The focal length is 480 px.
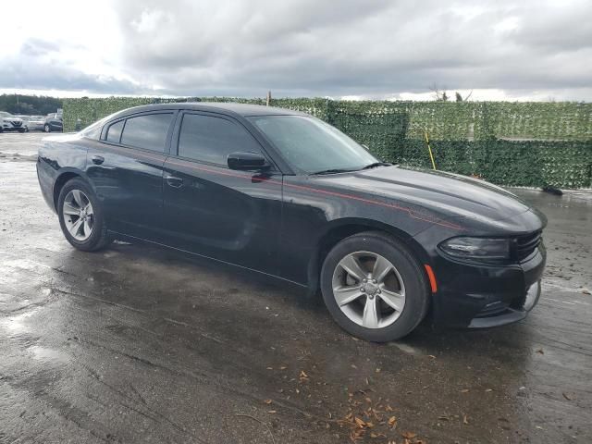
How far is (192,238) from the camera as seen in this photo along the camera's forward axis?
13.9 ft

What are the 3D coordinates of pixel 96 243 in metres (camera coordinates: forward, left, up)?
(5.15, 2.14, -0.23)

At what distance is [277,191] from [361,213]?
0.73 meters

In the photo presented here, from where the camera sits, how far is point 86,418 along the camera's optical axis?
245 cm

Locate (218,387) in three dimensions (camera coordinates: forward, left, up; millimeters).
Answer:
(2791, 450, -961)

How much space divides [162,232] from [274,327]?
154 centimetres

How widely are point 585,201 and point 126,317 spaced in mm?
9855

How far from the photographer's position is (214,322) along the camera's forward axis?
12.1 feet

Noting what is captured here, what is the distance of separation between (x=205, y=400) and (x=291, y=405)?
48 centimetres

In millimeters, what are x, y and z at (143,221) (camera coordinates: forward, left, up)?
(4602, 1461, 4)

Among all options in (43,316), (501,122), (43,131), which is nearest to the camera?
(43,316)

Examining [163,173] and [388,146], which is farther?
[388,146]

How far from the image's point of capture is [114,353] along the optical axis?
3.13m

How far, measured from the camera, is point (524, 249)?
324cm

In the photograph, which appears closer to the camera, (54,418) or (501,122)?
(54,418)

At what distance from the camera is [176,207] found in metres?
4.30

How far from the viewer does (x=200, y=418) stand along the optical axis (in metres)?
2.49

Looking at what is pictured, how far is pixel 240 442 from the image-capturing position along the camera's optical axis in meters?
2.31

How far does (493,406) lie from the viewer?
2.68 metres

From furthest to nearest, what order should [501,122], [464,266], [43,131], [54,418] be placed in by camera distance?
[43,131]
[501,122]
[464,266]
[54,418]

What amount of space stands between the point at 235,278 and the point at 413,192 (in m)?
2.03

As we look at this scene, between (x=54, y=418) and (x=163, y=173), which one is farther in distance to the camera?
(x=163, y=173)

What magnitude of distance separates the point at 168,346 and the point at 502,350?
2.32 metres
